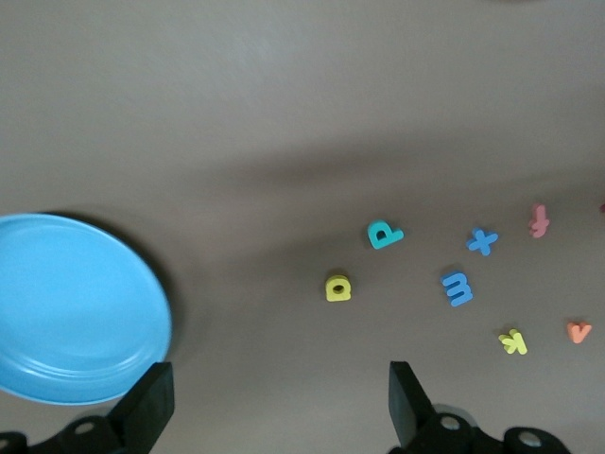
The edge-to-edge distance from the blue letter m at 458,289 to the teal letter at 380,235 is 6.6 cm.
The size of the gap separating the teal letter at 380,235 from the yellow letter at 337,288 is 4.1 cm.
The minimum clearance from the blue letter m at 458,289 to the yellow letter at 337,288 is 9.3 cm.
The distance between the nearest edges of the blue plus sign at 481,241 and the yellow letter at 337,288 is 12.0 cm.
